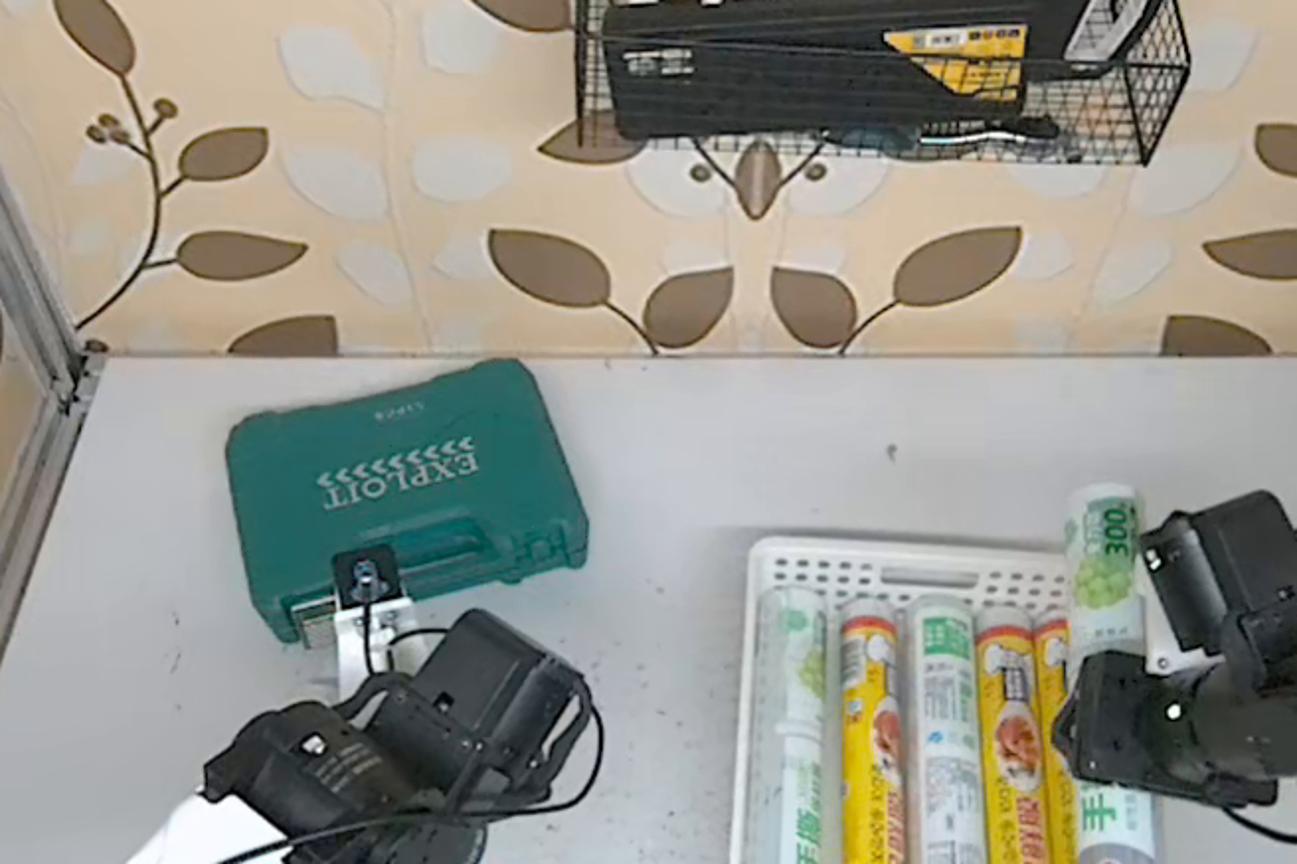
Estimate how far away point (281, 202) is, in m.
1.134
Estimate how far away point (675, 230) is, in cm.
116.4
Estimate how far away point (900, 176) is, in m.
1.123
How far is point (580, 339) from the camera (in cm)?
125.3
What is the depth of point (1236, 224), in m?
1.143
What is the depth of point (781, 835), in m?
0.905
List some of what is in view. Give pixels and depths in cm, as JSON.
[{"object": "white plastic basket", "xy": [930, 562], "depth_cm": 100.2}, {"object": "yellow plastic wrap roll", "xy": [876, 671], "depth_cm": 99.3}, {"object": "green white wrap roll", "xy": [951, 687], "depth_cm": 97.5}, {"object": "green plastic tool case", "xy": [459, 477], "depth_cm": 108.2}]
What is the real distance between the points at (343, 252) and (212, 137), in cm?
13.6
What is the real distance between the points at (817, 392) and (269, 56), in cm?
51.0
